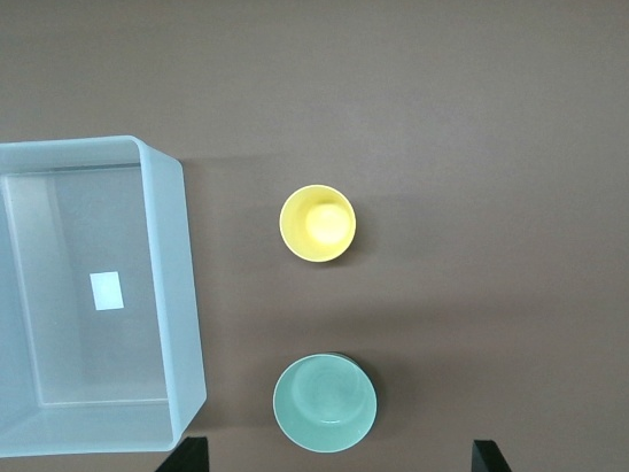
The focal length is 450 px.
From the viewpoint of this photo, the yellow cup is five hundred twenty-one millimetres away.
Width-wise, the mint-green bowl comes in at one hundred twenty-three millimetres.
